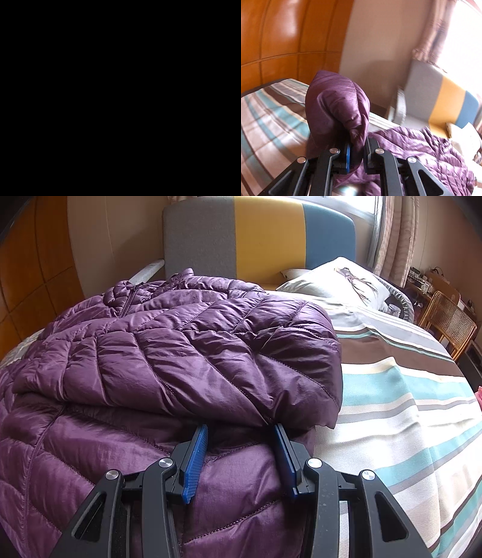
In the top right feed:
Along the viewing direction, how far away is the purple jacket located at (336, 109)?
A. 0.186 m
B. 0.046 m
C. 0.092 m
C
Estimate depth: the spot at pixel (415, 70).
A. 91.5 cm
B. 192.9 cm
A
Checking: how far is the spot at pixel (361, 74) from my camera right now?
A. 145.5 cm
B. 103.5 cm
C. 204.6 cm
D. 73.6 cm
A
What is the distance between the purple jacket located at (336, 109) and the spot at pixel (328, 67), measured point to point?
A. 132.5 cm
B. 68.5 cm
A
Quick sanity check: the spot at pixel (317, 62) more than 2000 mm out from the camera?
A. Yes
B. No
B
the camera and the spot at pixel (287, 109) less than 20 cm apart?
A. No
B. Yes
A
